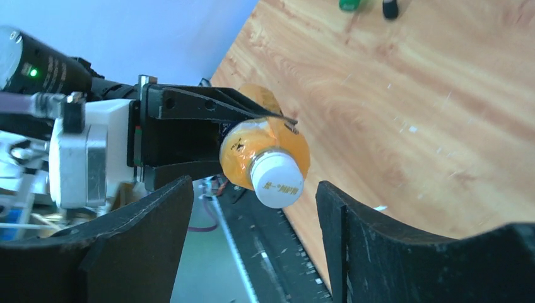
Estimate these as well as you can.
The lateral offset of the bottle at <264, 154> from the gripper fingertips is 0.6 cm to the right.
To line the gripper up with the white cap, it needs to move 1.4 cm to the right.
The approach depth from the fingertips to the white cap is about 0.6 cm.
